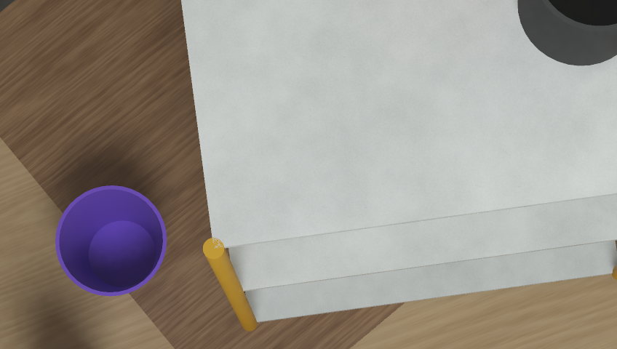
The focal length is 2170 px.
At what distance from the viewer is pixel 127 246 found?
1774 millimetres

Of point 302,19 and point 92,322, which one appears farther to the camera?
point 92,322

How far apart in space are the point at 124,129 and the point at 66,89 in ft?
0.192

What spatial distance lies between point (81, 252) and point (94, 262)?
2.6 cm

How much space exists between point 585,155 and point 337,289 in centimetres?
52.2

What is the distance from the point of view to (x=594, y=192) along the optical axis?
4.161 feet

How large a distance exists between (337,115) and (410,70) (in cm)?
5.1

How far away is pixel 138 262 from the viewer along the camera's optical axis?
177.2cm

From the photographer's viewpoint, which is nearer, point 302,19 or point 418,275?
point 302,19

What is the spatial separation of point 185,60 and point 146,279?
0.214m

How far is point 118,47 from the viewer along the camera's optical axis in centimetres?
180.4

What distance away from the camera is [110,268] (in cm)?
177.2

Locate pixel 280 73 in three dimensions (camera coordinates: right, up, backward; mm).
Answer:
(-17, 60, -1282)

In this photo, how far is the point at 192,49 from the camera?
128.5 cm

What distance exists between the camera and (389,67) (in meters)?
1.282

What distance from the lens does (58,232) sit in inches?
66.50

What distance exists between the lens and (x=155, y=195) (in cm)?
178.5

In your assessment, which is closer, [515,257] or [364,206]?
[364,206]

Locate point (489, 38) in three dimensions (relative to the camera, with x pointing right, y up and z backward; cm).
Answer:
(10.7, 8.0, -128.3)

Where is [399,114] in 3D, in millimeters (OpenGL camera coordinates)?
(54, 35, -1277)

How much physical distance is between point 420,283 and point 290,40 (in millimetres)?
518
